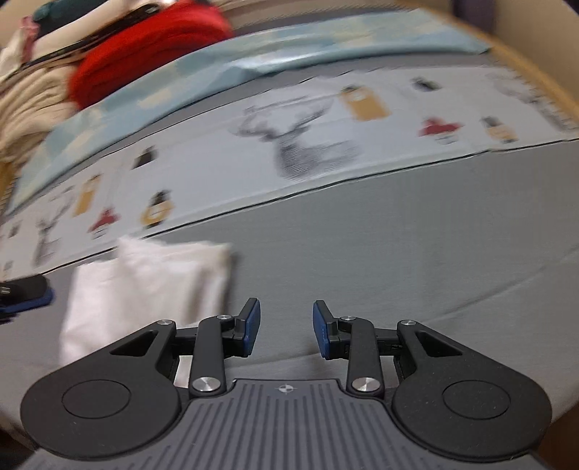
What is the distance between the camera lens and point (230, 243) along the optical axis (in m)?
0.329

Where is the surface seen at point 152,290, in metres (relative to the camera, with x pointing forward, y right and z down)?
(0.259, -0.139, 0.050)

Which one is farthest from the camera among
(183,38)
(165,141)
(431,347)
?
(183,38)

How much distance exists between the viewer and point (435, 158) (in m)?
0.333

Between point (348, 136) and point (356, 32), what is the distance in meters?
0.537

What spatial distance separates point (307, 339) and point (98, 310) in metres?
0.250

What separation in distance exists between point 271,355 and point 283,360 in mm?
14

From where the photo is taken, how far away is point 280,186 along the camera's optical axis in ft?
1.190

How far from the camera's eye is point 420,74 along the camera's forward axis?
0.468m

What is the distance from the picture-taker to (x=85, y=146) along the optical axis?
60.3 cm

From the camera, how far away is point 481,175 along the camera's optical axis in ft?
0.988

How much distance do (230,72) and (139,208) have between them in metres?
0.403

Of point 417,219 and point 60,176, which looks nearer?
point 417,219

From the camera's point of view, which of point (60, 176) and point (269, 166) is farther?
point (60, 176)

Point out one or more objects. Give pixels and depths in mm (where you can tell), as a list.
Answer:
- grey bedspread (398, 253): 274 mm
- printed deer band (308, 152)

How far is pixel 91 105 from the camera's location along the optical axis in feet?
2.171

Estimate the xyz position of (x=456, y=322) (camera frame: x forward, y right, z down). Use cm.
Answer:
(22.0, 16.8, 7.8)

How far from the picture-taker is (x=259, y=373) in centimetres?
24.0
